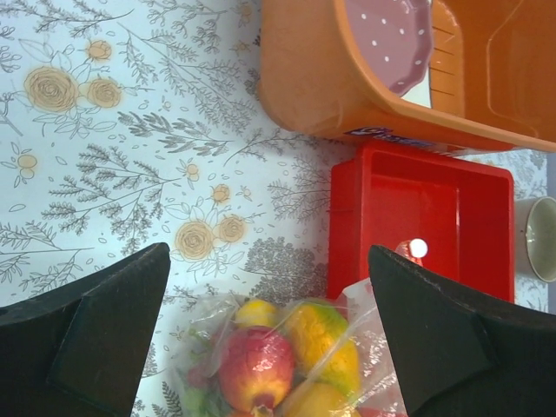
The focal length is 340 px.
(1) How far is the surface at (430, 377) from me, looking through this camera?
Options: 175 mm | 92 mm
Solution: 92 mm
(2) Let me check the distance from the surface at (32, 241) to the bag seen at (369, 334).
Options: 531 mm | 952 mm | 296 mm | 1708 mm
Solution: 296 mm
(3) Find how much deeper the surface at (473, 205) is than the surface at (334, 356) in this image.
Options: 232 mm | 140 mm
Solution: 232 mm
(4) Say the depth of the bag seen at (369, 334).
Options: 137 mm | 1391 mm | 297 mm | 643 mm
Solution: 297 mm
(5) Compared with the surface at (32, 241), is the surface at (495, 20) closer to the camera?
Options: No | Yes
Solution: No
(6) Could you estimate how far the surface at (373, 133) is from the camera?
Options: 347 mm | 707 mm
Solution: 347 mm
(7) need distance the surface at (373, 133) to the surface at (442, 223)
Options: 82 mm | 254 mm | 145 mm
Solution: 254 mm
